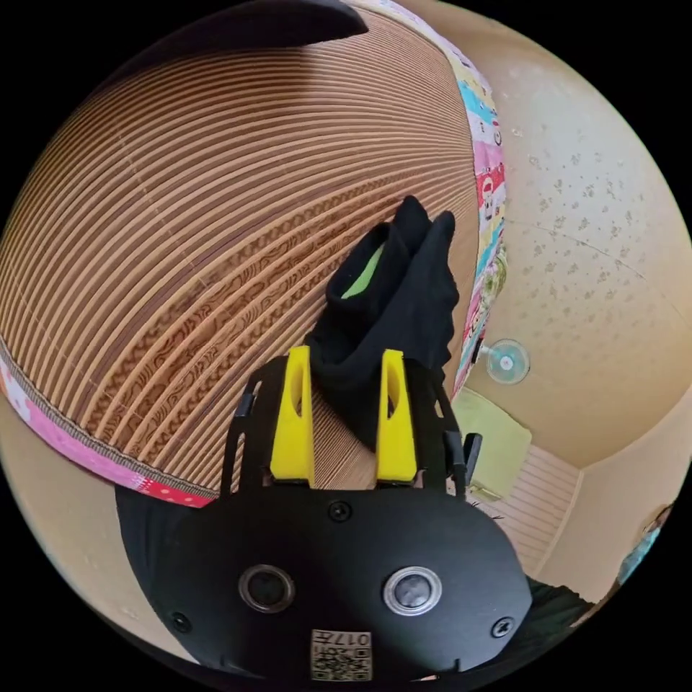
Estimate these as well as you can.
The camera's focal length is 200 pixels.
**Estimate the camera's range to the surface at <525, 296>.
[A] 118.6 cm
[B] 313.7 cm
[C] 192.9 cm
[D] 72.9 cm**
A

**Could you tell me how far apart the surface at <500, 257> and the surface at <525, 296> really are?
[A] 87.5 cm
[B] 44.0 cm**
B

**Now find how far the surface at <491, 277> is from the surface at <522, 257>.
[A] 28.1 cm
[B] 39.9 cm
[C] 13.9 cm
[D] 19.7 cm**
B

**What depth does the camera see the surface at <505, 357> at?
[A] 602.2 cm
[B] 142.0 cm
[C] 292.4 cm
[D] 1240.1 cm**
B

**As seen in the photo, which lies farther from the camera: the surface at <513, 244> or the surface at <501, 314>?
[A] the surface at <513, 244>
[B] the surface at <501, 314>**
B

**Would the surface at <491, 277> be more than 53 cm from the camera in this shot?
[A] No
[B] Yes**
B

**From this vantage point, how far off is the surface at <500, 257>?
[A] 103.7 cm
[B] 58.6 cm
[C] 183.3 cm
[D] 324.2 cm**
A

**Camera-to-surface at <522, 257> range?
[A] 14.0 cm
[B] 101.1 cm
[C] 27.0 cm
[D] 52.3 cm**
B

